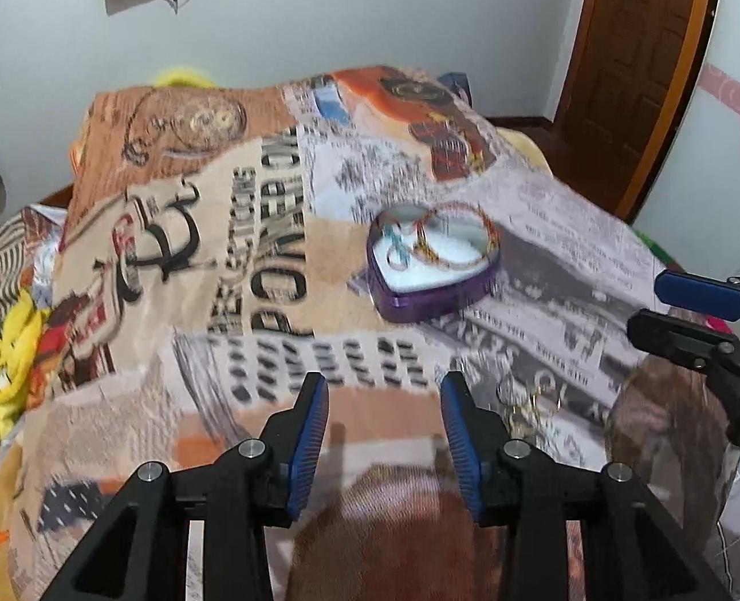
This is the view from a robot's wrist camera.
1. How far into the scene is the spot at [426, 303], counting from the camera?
22.8 centimetres
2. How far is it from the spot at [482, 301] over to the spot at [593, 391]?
10.4 centimetres
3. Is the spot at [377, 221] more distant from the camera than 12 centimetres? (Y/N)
Y
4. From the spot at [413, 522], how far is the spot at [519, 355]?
13.1 centimetres
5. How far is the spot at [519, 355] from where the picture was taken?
21.3 centimetres
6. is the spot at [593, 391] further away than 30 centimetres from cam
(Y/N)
N
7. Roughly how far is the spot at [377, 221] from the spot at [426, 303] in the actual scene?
8.3 centimetres
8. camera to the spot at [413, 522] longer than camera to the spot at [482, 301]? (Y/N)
N
